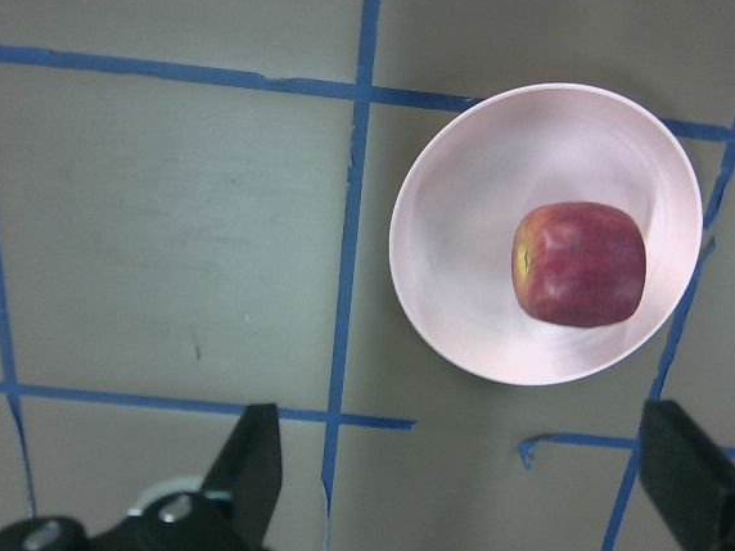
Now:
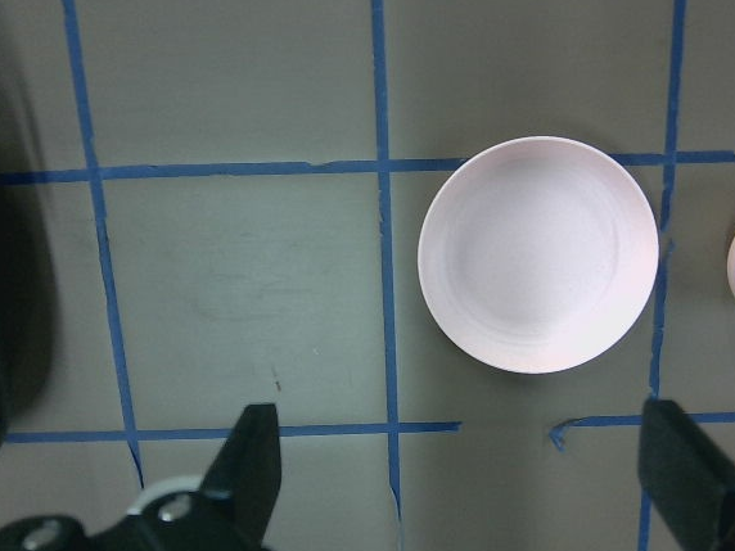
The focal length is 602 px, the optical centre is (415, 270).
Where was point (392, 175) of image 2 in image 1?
[373, 107]
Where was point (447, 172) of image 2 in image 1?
[448, 114]
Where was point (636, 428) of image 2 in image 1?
[621, 449]
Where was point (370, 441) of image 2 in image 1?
[304, 429]
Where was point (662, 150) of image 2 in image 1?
[730, 124]
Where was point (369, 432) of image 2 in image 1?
[304, 419]
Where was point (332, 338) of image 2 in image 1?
[271, 305]
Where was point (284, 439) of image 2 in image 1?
[201, 416]
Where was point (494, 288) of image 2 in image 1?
[483, 271]
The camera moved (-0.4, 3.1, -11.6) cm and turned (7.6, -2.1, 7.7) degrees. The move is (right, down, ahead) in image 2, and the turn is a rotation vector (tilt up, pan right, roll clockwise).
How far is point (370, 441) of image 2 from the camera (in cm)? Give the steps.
In image 1: (304, 429)
Lens distortion: small
Corrected for the turn = (304, 429) rotated by (-7.6, 2.1, -7.7) degrees = (351, 529)
Shift in y = 529 - 441 = 88 px
Pixels from centre = 529 - 270 = 259 px
Depth = (focal length × move down - pixels from centre × move ahead) / shift = (602 × 3.1 - 259 × (-11.6)) / 88 = (1866.2 - (-3004.4)) / 88 = 4870.6 / 88 = 55.3 cm
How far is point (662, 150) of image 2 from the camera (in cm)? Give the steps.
In image 1: (730, 124)
Lens distortion: small
Corrected for the turn = (730, 124) rotated by (-7.6, 2.1, -7.7) degrees = (732, 163)
Shift in x = 732 - 662 = 70 px
Pixels from centre = 732 - 415 = 317 px
Depth = (focal length × move right - pixels from centre × move ahead) / shift = (602 × (-0.4) - 317 × (-11.6)) / 70 = (-240.8 - (-3677.2)) / 70 = 3436.4 / 70 = 49.1 cm
